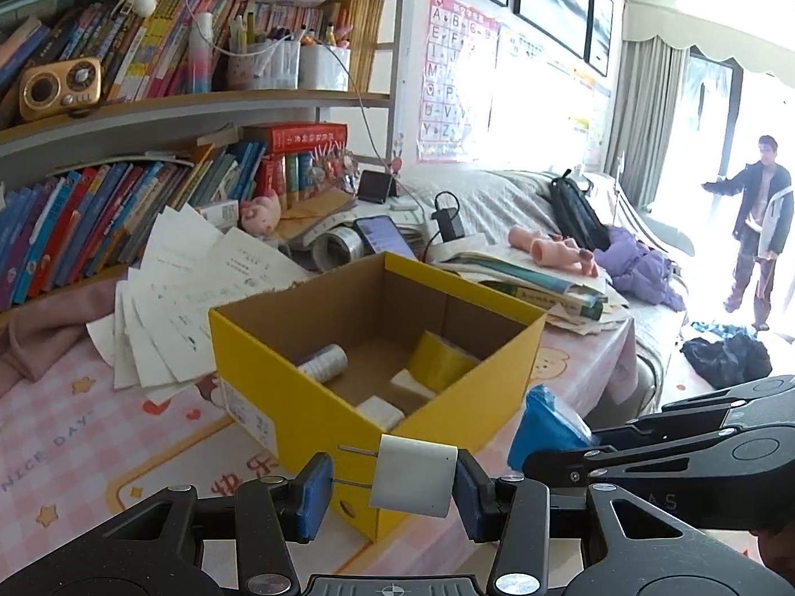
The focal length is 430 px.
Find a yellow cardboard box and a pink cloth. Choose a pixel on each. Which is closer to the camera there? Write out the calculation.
Yellow cardboard box: pixel (375, 306), depth ≈ 53.2 cm
Pink cloth: pixel (41, 332), depth ≈ 44.6 cm
Depths: 44.6 < 53.2
Closer to the camera: pink cloth
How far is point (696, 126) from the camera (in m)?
2.607
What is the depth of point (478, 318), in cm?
45.2
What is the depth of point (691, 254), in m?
2.765
